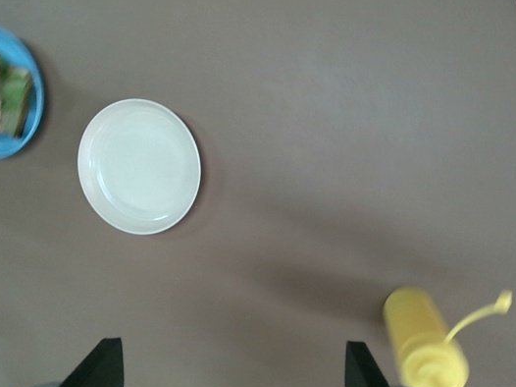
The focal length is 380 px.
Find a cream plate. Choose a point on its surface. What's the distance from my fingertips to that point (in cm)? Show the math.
Where the fingertips would meet: pixel (237, 350), depth ~ 16.4 cm
Cream plate: pixel (138, 163), depth ~ 57.4 cm
Forward = object depth - fingertip depth = 57.4 - 16.4 = 41.0 cm
Right of the fingertips ~ -17.6 cm
Down from the fingertips ~ -13.3 cm
Total distance = sqrt(forward**2 + right**2 + down**2) = sqrt(41.0**2 + (-17.6)**2 + (-13.3)**2) = 46.6 cm
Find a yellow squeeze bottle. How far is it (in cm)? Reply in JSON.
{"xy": [433, 366], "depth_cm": 29.8}
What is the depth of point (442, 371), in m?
0.296
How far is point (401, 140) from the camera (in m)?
0.500
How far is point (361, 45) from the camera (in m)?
0.492
